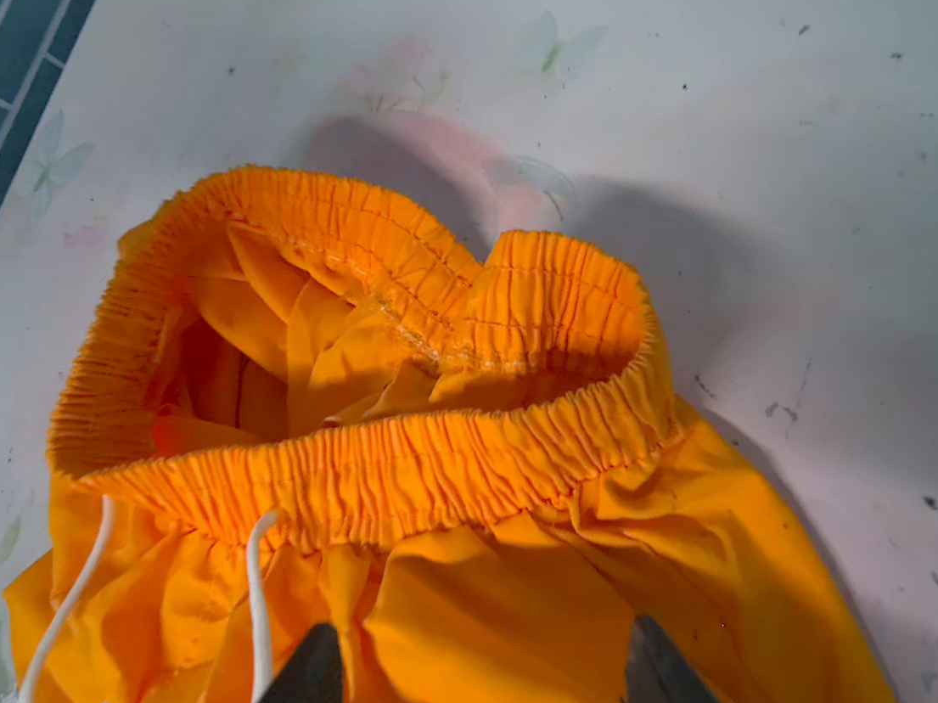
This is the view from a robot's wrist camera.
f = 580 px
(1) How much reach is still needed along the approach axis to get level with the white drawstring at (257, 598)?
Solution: 0.070m
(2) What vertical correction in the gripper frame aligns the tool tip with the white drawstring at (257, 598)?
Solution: down 0.078m
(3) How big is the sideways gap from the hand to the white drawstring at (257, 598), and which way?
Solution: left 0.069m
